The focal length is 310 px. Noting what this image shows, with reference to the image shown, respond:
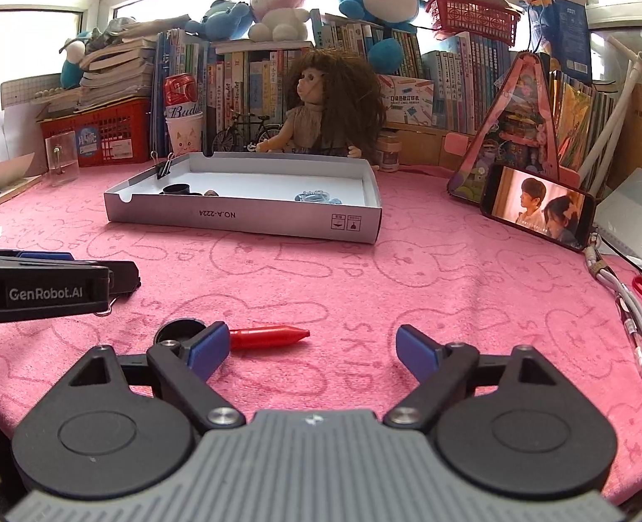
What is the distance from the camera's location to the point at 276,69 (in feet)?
1.815

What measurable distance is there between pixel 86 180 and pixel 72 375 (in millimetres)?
595

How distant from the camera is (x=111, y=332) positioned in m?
0.160

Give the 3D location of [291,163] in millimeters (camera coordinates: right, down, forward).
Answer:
(-46, -153, 472)

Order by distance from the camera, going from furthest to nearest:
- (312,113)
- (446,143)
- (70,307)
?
(312,113), (446,143), (70,307)

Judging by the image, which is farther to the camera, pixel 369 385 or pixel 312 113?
pixel 312 113

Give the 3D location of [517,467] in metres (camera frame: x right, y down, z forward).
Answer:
(0.034, 0.036, 0.036)

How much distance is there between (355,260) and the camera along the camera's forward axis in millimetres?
261

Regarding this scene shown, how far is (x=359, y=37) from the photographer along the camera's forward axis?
53.1 centimetres

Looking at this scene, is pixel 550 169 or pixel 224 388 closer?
pixel 224 388

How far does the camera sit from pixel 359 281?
0.767 ft

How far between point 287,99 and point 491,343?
21.13 inches

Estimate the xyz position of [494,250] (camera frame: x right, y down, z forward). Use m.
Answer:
(0.185, -0.010, 0.296)

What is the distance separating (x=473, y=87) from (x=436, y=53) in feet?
0.351

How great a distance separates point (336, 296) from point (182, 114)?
49.7cm

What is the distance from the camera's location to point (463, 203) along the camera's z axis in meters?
0.425

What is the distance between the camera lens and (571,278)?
9.81 inches

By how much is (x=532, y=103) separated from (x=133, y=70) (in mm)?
739

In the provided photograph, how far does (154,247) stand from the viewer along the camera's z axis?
0.254 metres

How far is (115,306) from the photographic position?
0.594 ft

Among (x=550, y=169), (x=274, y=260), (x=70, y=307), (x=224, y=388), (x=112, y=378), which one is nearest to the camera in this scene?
(x=112, y=378)

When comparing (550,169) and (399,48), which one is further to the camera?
(399,48)

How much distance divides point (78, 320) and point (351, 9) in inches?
26.95
